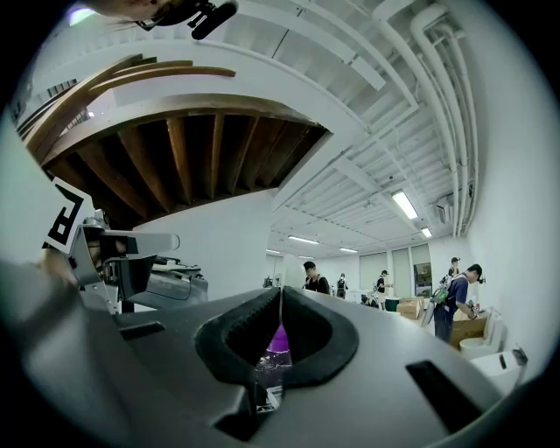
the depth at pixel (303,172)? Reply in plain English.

The distance between the lens and pixel (303,172) is 5 feet.

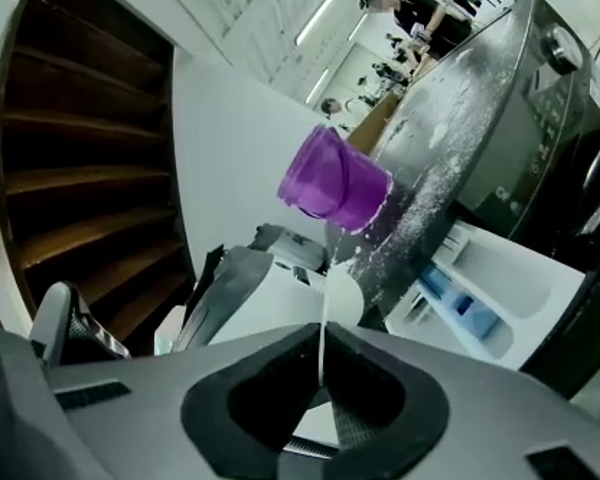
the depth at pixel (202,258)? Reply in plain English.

The distance between the lens and pixel (202,258) is 6 feet.

